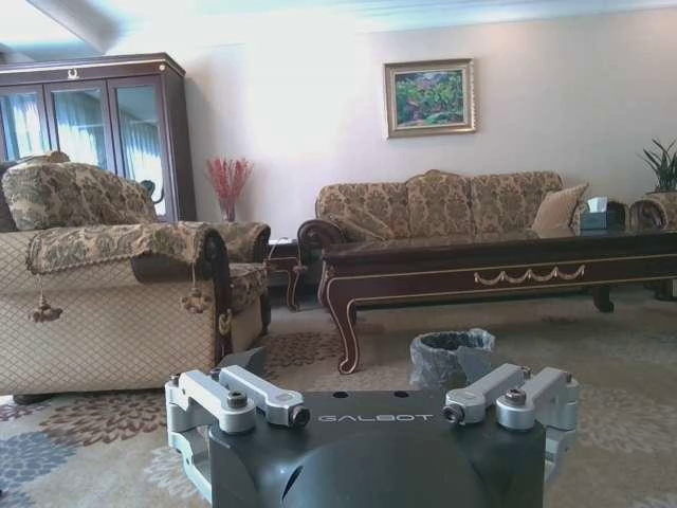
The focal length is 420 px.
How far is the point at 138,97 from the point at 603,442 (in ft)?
11.896

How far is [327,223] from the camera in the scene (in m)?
2.834

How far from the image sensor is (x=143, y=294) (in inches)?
58.70

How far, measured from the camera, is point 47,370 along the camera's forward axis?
1533mm

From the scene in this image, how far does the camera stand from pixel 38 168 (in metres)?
1.520

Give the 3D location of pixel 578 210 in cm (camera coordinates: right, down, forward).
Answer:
(165.2, -34.7, 285.5)

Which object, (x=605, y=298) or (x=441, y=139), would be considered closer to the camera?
(x=605, y=298)

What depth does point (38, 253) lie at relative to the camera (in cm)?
137.1

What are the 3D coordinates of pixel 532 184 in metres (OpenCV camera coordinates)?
(1.566, -0.612, 3.353)

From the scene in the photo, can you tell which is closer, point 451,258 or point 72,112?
point 451,258

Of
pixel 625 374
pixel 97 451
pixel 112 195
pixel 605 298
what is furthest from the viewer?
pixel 605 298

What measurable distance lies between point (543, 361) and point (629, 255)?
545 millimetres

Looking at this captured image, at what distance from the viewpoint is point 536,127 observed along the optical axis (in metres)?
3.621

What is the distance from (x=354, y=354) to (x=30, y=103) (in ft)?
11.103

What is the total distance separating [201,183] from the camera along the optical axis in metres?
3.703

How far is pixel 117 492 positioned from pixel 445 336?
0.975 metres

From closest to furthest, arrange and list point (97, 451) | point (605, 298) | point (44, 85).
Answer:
1. point (97, 451)
2. point (605, 298)
3. point (44, 85)

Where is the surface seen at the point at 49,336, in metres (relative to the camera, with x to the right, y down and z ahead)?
(-1.068, 0.279, 1.520)

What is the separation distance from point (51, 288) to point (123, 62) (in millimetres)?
2483

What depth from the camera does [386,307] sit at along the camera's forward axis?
2.731 meters

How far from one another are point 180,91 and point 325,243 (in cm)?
196.0

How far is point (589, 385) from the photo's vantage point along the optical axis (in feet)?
4.676
